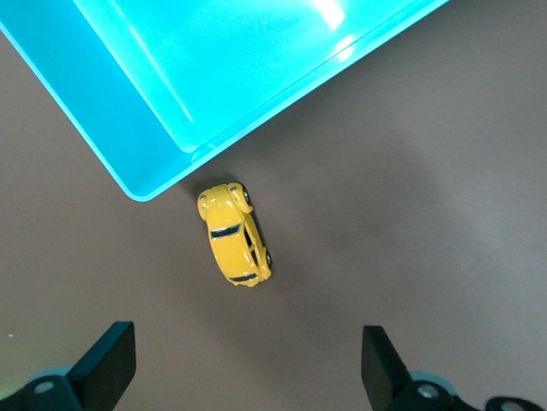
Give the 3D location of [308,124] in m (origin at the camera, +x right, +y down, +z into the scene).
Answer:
(0.032, -0.072, 0.344)

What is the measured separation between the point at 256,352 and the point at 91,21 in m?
0.371

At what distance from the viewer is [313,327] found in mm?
416

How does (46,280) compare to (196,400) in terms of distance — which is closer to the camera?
(46,280)

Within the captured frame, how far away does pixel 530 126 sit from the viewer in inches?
12.67

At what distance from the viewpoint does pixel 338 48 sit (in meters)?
0.321

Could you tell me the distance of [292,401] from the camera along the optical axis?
45.4cm

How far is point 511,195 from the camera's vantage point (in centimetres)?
34.3

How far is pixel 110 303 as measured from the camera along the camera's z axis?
0.439 metres

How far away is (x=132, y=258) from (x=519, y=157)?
0.387 meters

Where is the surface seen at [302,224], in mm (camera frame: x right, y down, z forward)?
(29, 18, 378)

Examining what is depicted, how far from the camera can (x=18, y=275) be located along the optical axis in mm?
441

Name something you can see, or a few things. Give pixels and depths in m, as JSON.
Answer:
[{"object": "teal bin", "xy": [252, 47], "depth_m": 0.329}, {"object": "yellow beetle car", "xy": [235, 235], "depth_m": 0.358}]

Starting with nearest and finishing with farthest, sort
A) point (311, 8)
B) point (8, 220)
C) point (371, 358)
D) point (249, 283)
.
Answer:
point (371, 358)
point (311, 8)
point (249, 283)
point (8, 220)

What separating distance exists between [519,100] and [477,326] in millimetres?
223

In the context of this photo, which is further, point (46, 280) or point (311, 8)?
point (46, 280)

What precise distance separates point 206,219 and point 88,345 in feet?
0.788

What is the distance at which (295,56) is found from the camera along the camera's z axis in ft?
1.075
